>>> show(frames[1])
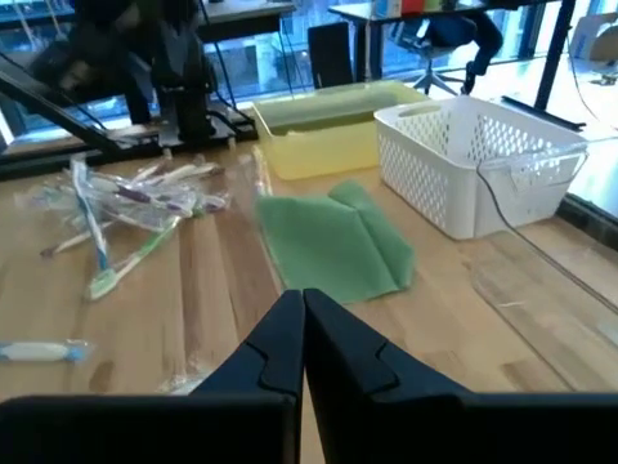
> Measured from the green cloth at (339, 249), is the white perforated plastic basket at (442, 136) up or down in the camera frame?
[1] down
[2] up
[2] up
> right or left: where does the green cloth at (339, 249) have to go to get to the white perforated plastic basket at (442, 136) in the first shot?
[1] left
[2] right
[2] right
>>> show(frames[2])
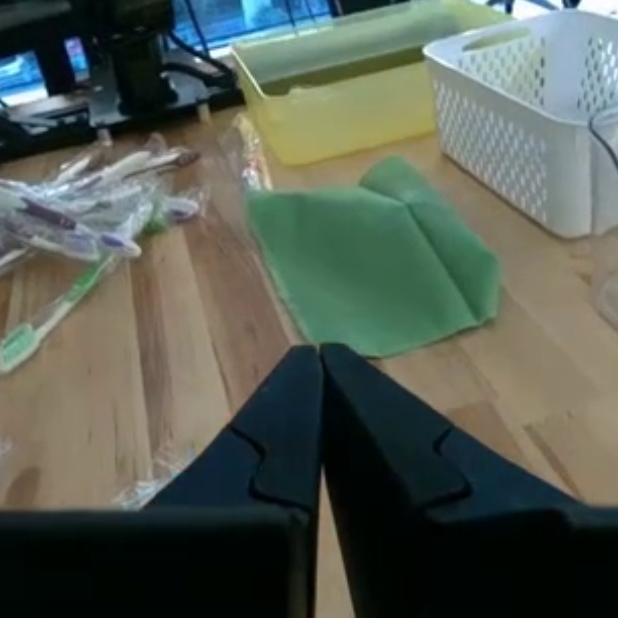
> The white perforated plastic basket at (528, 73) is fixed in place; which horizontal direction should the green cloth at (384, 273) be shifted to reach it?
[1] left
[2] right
[2] right
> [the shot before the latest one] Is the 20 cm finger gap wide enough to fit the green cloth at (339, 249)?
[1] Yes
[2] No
[1] Yes
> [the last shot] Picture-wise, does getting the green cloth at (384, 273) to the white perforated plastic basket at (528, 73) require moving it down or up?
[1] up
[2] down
[1] up
